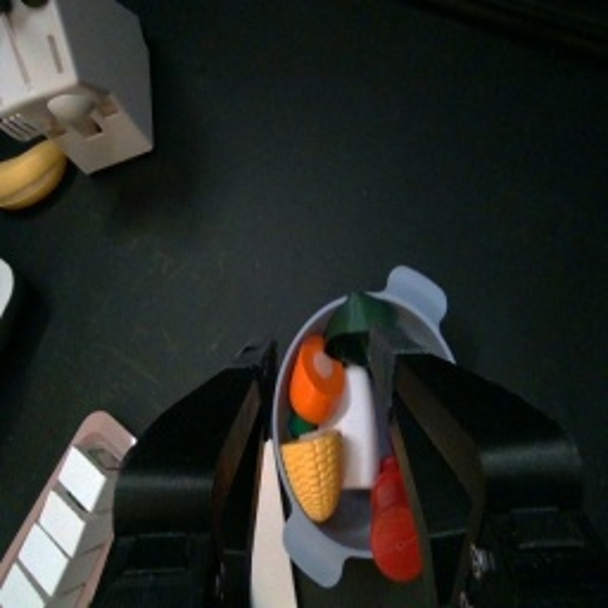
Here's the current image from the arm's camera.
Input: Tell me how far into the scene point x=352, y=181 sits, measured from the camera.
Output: 0.308 meters, roughly.
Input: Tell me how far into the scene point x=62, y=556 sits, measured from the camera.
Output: 0.257 meters, roughly.
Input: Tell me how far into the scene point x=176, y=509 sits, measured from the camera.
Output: 0.071 meters, roughly.
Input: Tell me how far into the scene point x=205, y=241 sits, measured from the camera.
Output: 0.325 meters, roughly.
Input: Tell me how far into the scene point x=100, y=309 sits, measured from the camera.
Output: 0.332 meters, roughly.
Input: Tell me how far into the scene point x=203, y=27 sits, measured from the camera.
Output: 0.367 meters, roughly.
